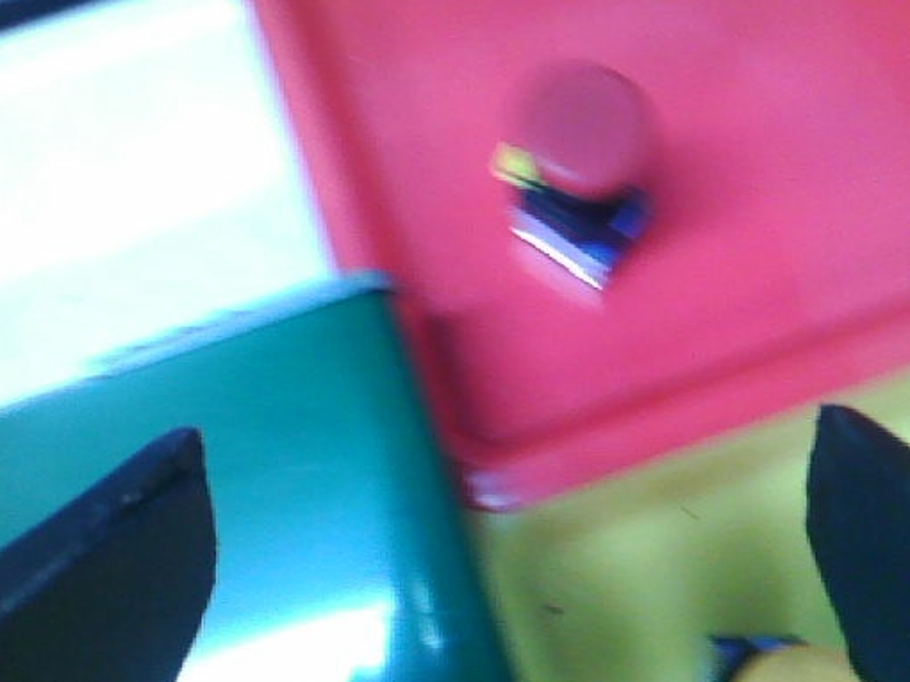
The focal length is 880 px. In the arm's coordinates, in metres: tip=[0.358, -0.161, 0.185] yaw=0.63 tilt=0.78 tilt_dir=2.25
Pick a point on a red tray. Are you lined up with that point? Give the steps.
Red tray: at (841, 15)
Spot straight below the gripper: (556, 576)
Offset right in the image ≈ 0.116 m
Offset up in the image ≈ 0.194 m
Image right, in the arm's axes = (cos(yaw), sin(yaw)) = (cos(0.63), sin(0.63)) = (0.808, 0.589)
Image up, in the arm's axes = (-sin(yaw), cos(yaw)) = (-0.589, 0.808)
Move = offset right × image right + offset up × image up = 0.116 × (0.808, 0.589) + 0.194 × (-0.589, 0.808) = (-0.021, 0.225) m
Target = tip + move = (0.358, -0.161) + (-0.021, 0.225) = (0.337, 0.064) m
Distance to move = √((-0.021)² + 0.225²) = 0.226 m
Lined up (within 0.02 m)? 0.226 ≥ 0.02, so no
